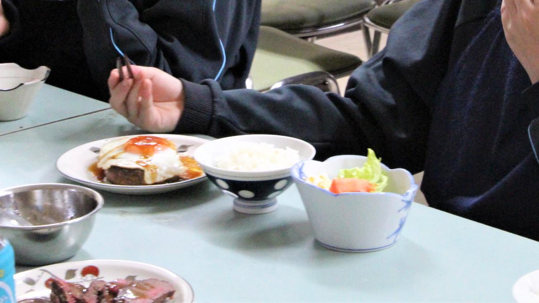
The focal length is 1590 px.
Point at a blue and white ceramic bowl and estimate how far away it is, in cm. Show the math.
Position in the image: (250, 180)
Opposite edges: (201, 168), (313, 157)
Size in pixels = √((313 - 201)² + (168 - 157)²) = 113 px
Physical size ≈ 13.2 cm
Depth = focal length × physical size / size in pixels = 1590 × 13.2 / 113 = 185.7 cm
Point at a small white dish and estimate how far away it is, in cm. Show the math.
Position in the image: (97, 272)
Opposite edges: (16, 276), (190, 285)
Size in pixels = √((190 - 16)² + (285 - 276)²) = 174 px
Physical size ≈ 18.7 cm
Depth = focal length × physical size / size in pixels = 1590 × 18.7 / 174 = 170.9 cm
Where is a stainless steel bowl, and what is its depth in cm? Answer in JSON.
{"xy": [45, 218], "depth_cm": 184.2}
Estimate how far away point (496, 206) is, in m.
2.077
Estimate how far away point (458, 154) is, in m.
2.160
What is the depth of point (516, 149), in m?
2.088
